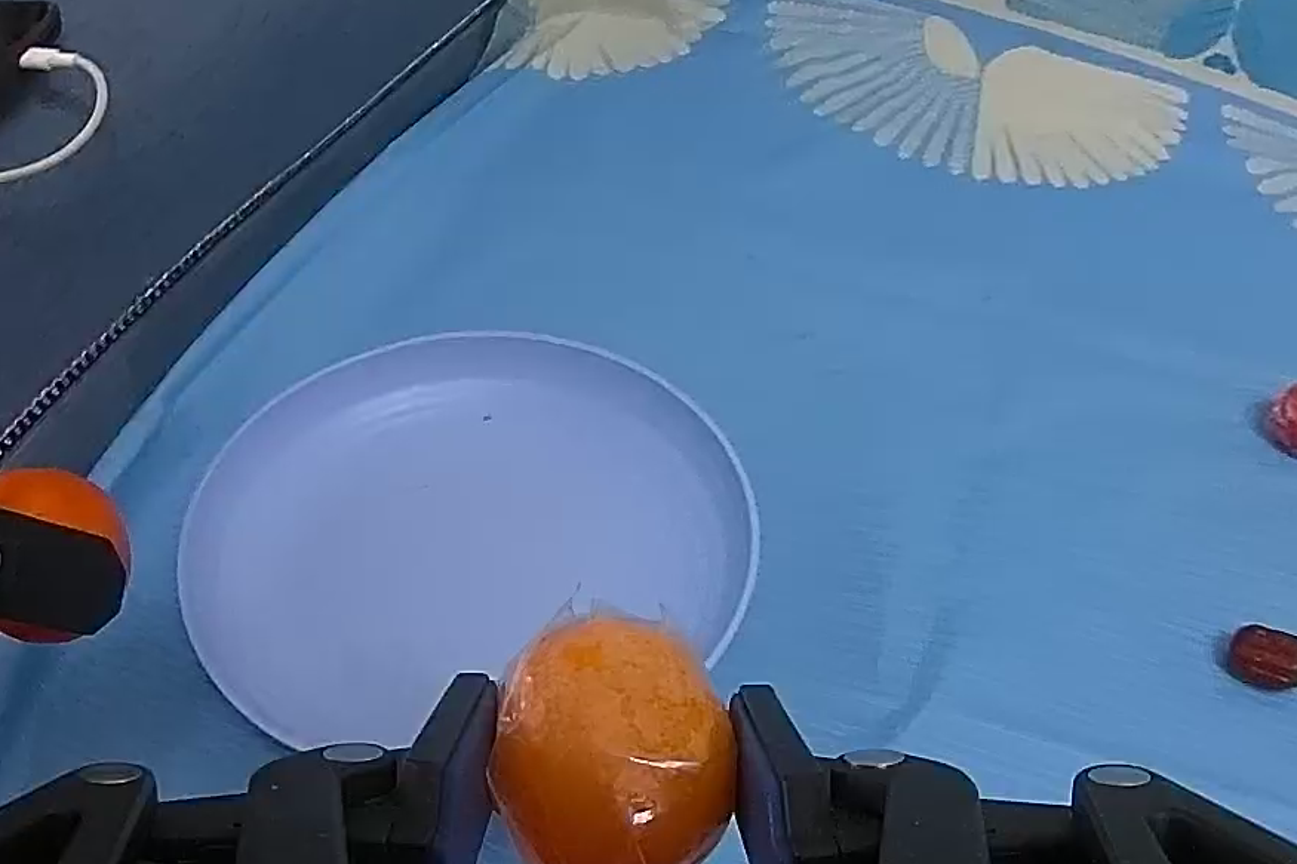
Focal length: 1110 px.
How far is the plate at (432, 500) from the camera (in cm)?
38.8
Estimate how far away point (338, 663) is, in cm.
35.6
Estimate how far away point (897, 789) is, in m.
0.093
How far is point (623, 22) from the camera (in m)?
0.682
